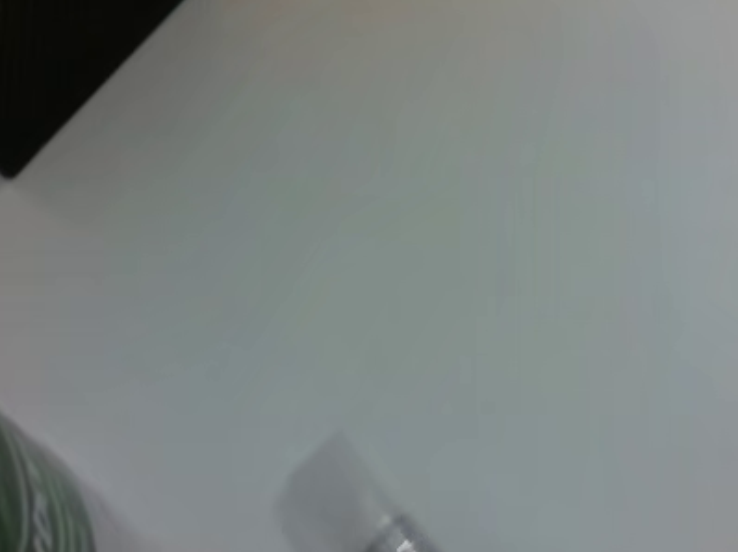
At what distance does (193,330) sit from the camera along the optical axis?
232mm

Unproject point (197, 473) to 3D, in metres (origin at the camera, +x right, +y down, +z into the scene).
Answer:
(-0.033, 0.039, 0.219)

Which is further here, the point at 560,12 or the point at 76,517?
the point at 560,12

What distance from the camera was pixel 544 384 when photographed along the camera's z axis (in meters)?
0.224

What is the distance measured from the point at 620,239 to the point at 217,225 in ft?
0.277

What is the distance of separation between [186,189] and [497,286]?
0.231 ft

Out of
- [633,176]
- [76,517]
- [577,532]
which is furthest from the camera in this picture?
[633,176]

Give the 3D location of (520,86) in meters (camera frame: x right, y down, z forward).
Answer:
(0.034, -0.042, 0.253)

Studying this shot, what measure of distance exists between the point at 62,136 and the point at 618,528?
144 millimetres

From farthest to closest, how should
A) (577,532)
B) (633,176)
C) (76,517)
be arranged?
(633,176) > (577,532) > (76,517)

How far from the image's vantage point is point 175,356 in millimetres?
229

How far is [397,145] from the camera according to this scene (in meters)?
0.248

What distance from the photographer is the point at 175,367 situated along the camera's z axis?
0.750ft

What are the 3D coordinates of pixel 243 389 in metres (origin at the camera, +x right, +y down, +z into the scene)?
(-0.025, 0.023, 0.226)

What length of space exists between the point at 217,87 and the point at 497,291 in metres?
0.080

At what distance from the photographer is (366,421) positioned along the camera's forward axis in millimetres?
222

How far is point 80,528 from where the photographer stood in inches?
7.29

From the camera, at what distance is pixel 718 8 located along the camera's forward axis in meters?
0.259

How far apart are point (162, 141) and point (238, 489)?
8.1 centimetres

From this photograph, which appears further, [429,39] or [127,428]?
[429,39]

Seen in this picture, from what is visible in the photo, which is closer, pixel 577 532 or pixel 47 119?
pixel 577 532

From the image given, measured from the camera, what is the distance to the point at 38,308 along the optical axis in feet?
0.770

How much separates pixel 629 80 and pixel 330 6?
70 millimetres
